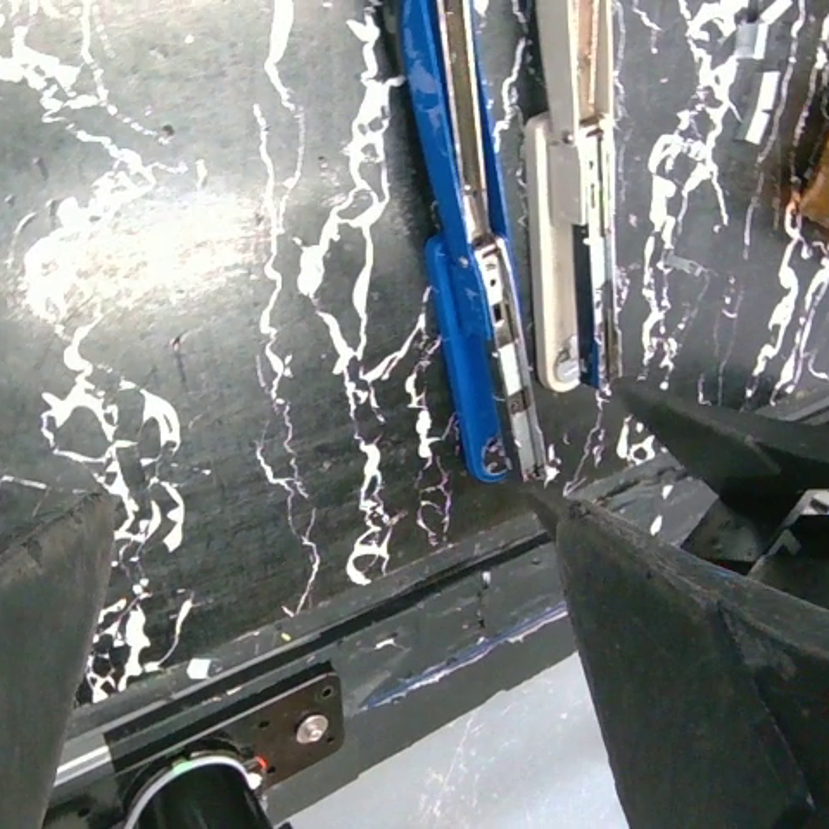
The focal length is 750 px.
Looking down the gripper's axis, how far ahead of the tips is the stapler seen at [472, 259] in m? Roughly 0.183 m ahead of the tips.
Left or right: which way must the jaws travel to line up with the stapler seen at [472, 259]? Hmm, right.
